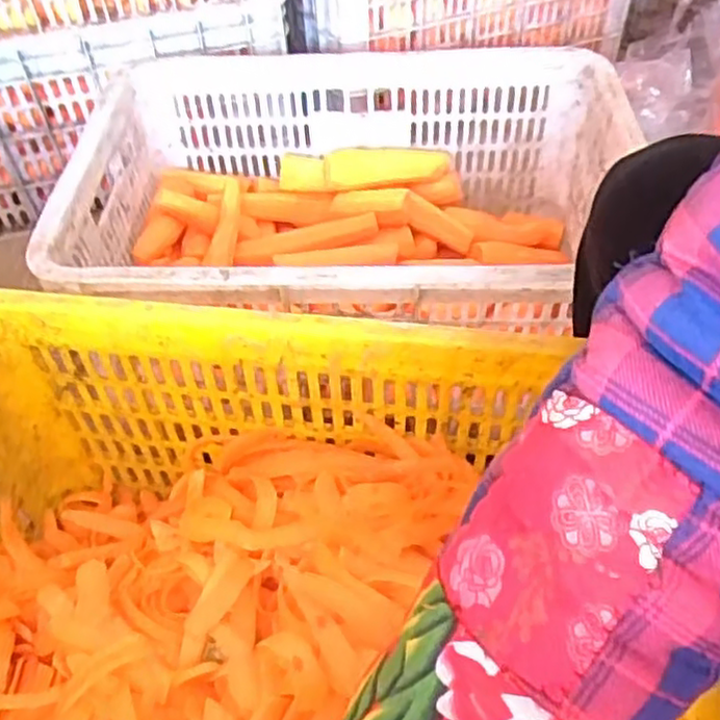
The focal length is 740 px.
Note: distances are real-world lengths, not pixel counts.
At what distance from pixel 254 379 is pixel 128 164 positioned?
14.03 inches

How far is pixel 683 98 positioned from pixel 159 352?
0.85 meters

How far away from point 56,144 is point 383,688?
36.39 inches

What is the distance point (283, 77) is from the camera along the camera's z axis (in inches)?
31.93

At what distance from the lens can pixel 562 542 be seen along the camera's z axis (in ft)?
0.75

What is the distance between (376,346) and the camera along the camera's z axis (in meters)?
0.51

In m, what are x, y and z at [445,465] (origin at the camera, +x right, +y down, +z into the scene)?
(0.065, 0.080, 0.557)

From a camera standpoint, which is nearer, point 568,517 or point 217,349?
point 568,517

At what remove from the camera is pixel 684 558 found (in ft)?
0.74

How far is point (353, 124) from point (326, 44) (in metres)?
0.27

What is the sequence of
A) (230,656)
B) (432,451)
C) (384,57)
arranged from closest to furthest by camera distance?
(230,656) → (432,451) → (384,57)

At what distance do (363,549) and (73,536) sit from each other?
341mm

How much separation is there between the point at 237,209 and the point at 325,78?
0.17 metres

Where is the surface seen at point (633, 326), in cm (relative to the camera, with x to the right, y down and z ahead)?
(9.0, -1.1, 24.3)

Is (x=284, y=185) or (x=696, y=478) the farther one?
(x=284, y=185)

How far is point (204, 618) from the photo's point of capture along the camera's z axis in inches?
18.40

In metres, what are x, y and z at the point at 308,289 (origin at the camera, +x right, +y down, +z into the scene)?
(-0.041, -0.056, 0.586)

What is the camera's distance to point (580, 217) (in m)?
0.82

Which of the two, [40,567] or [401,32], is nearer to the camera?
[40,567]

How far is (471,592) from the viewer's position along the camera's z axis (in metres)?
0.24

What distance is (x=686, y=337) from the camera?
0.23m

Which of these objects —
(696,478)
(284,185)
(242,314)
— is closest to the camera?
(696,478)

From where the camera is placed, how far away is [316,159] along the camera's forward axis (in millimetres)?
854
